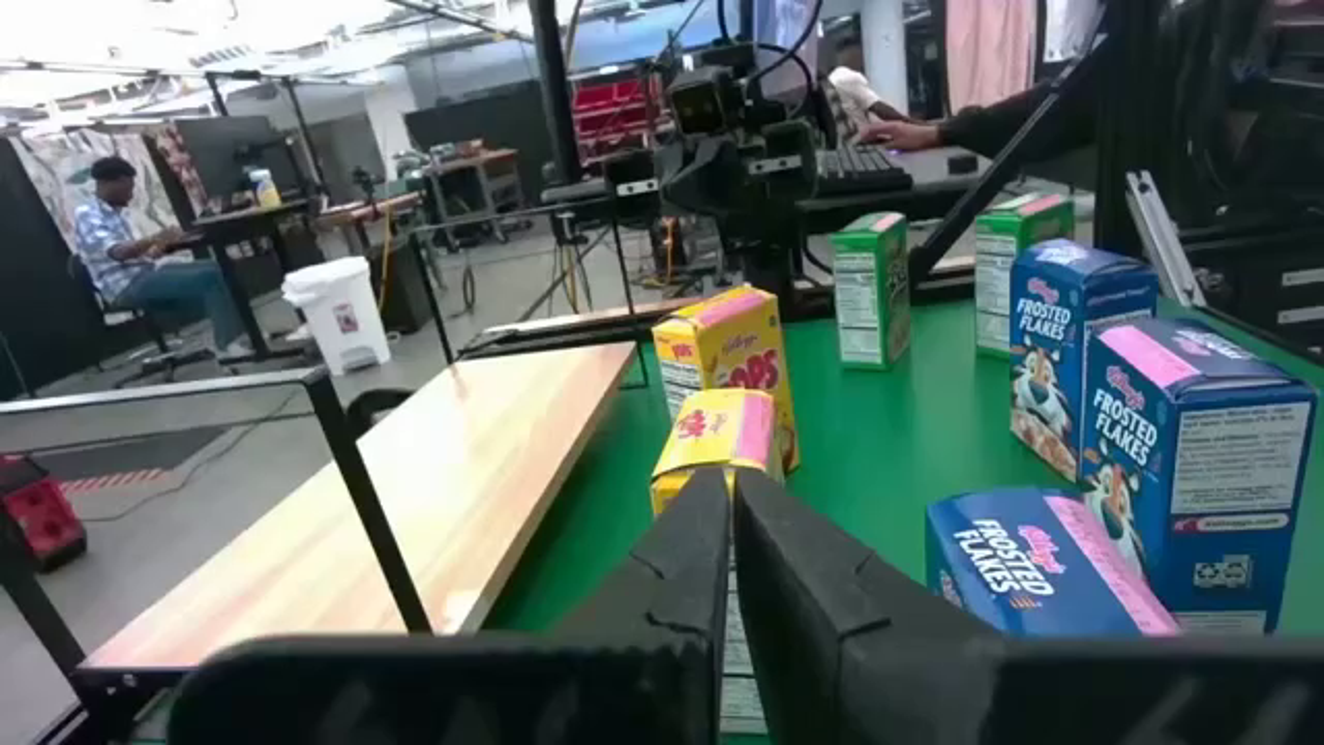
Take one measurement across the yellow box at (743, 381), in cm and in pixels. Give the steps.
True size ≈ 8.0 cm
Edge pixels: (667, 394), (787, 375)
Apparent size = √((787 - 667)² + (394 - 375)²) = 121 px
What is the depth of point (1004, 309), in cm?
53.9
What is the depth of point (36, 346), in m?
4.209
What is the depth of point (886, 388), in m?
0.546
